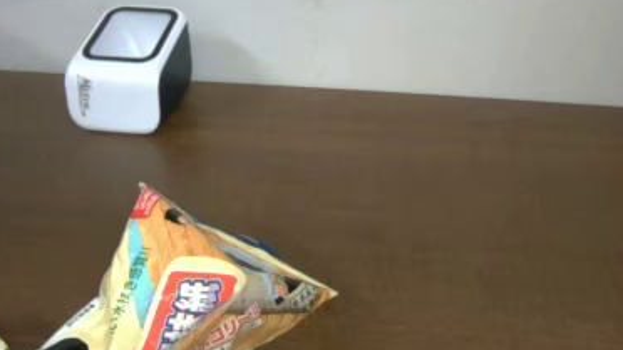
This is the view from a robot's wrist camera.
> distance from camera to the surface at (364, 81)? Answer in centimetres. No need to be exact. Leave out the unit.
61
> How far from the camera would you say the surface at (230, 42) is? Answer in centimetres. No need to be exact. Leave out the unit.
61
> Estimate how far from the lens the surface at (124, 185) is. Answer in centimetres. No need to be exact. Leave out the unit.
45
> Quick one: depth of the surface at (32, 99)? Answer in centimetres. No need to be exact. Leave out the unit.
59
